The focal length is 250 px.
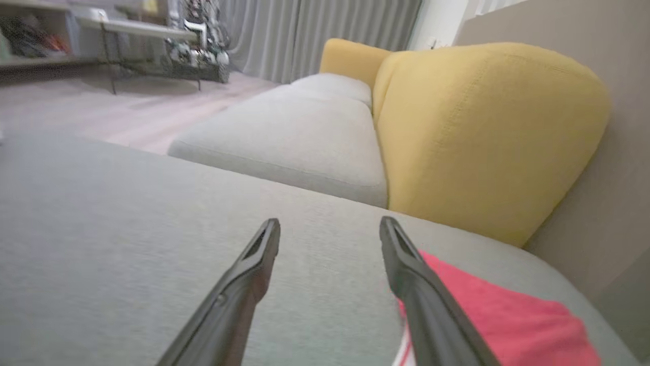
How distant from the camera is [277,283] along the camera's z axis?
0.246m

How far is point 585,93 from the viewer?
15.91 inches

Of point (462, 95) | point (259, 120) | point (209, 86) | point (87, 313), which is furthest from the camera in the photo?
point (209, 86)

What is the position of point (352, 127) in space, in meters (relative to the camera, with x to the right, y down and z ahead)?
(0.098, -0.274, 0.907)

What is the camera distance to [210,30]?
8.376 feet

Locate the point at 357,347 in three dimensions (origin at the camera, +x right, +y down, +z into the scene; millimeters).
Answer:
(27, 122, 212)

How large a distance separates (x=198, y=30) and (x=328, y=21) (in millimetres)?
1659

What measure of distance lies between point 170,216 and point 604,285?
2.205 feet

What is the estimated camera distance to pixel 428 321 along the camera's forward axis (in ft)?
0.211

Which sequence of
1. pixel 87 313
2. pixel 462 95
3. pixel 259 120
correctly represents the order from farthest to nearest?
pixel 259 120
pixel 462 95
pixel 87 313

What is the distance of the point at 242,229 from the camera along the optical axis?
30.1 cm

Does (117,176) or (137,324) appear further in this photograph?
(117,176)

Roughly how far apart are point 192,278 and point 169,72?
2958mm

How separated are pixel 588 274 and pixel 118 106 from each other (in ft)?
7.593

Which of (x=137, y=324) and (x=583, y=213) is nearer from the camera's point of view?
(x=137, y=324)

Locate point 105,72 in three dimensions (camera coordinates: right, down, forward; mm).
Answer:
(-2033, -1216, 2229)

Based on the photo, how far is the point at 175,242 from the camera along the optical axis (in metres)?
0.262

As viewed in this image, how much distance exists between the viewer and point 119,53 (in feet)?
7.385

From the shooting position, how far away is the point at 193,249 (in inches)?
10.20

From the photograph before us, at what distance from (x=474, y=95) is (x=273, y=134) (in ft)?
1.511

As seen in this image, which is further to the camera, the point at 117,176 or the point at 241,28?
the point at 241,28

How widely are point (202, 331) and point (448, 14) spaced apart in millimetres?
2338

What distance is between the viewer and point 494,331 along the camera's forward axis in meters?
0.223
